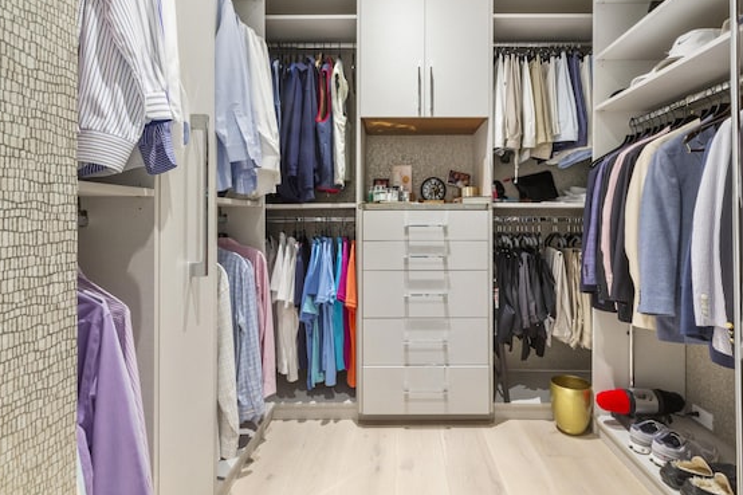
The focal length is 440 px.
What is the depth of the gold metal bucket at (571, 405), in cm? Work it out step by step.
Edge pixels: (571, 375), (571, 435)
Real size ~ 29.9 cm
Size in pixels = 435 - 375 = 60 px
Distance from the camera = focal length * real size / size in pixels = 440 * 29.9 / 60 = 219.3 cm
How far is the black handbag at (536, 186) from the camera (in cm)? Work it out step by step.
Edge pixels: (513, 184), (555, 184)
Real size ~ 24.7 cm
Size in pixels = 555 - 513 = 42 px
Distance from the camera = focal length * real size / size in pixels = 440 * 24.7 / 42 = 258.8 cm
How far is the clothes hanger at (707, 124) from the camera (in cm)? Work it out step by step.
Edge pixels: (725, 103), (688, 152)
Real size ~ 21.9 cm
Size in pixels = sqrt((725 - 688)**2 + (152 - 103)**2) = 61 px
Distance from the camera = focal length * real size / size in pixels = 440 * 21.9 / 61 = 158.0 cm
